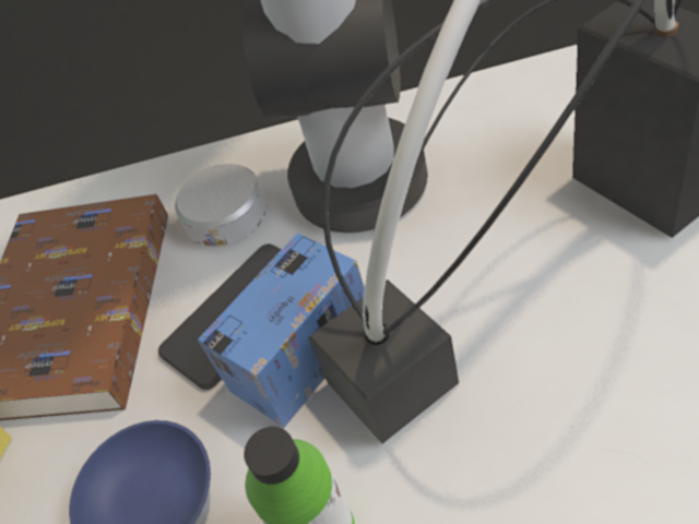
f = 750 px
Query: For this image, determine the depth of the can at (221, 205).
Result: about 70.0 centimeters
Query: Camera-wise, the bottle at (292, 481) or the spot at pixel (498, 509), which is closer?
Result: the bottle at (292, 481)
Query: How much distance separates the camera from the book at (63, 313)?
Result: about 65.7 centimeters
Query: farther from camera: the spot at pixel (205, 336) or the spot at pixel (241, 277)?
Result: the spot at pixel (241, 277)
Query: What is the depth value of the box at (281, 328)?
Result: about 54.1 centimeters
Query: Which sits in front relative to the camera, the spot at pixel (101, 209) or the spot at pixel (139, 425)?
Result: the spot at pixel (139, 425)
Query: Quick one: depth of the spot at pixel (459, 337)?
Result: about 59.9 centimeters
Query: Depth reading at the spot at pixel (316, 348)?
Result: about 54.5 centimeters
